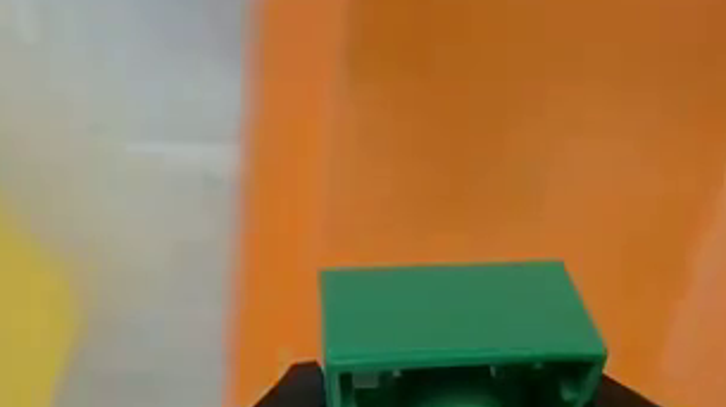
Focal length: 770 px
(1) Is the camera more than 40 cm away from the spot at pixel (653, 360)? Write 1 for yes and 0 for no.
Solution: 0
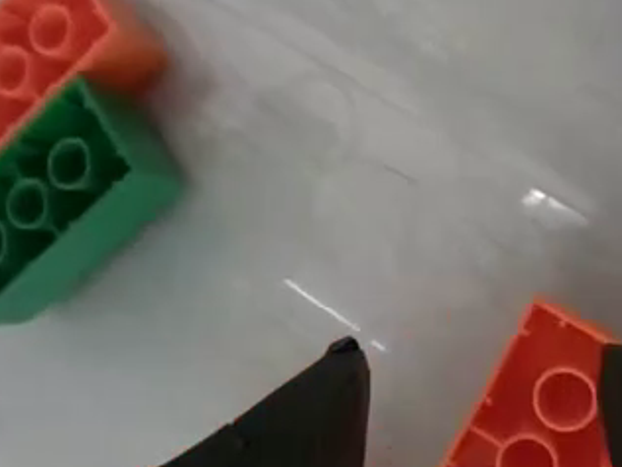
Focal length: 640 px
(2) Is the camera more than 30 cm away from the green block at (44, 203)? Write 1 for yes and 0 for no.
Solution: 0
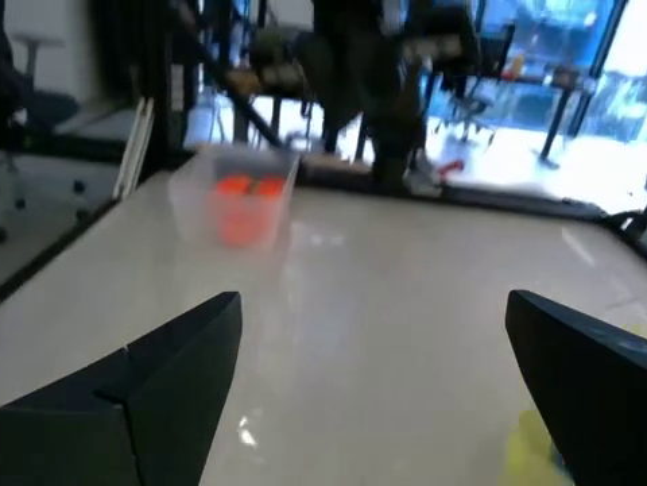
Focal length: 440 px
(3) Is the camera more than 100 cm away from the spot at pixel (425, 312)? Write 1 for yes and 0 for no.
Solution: 0
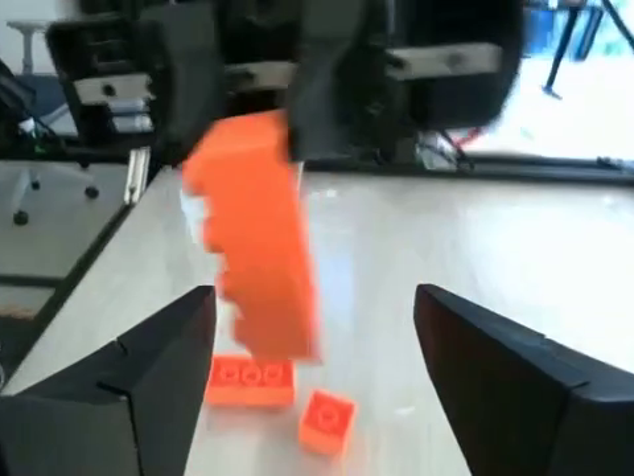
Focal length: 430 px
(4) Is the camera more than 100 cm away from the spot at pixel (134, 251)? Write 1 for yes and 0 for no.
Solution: 0
